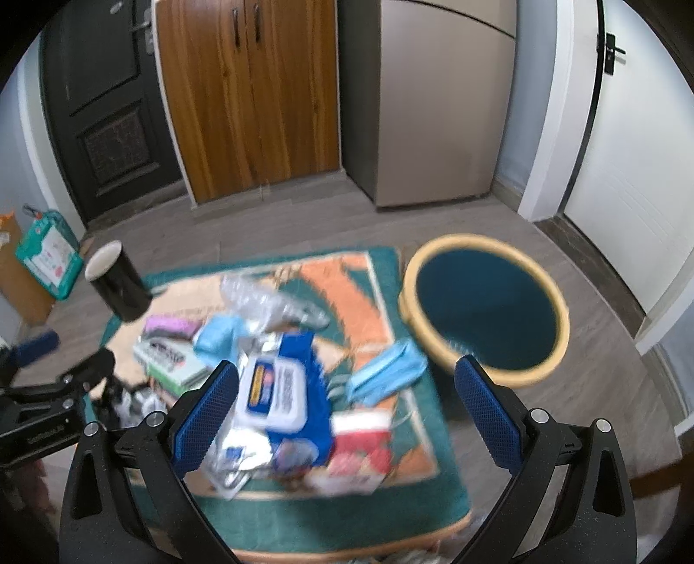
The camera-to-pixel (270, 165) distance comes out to eighty-nine centimetres.
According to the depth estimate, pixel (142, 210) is one hundred ten centimetres from the camera.
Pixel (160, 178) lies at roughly one hundred fourteen centimetres from the camera.
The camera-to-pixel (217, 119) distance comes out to sixty-nine centimetres.
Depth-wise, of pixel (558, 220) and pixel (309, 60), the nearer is pixel (309, 60).
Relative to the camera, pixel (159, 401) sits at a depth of twenty-three centimetres.
